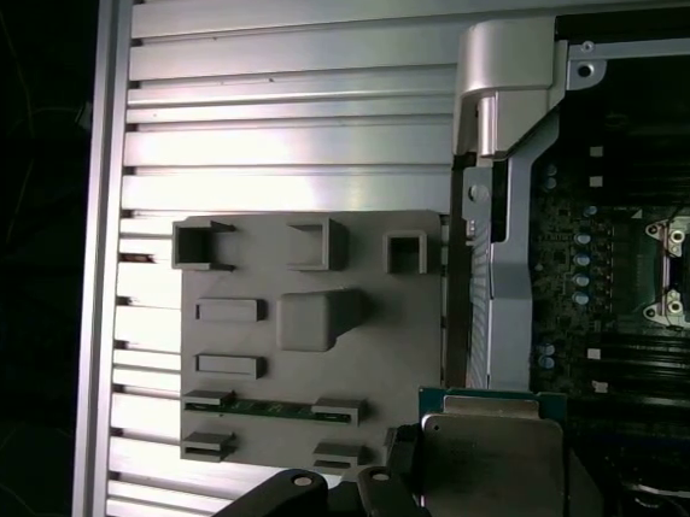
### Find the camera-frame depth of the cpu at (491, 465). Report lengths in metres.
0.119 m

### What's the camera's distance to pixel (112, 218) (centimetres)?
39.9 cm

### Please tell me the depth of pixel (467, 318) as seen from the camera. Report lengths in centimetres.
32.4 cm

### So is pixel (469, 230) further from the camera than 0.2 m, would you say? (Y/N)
Y

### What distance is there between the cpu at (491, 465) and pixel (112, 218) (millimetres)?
374 mm

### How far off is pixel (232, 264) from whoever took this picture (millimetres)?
373 mm

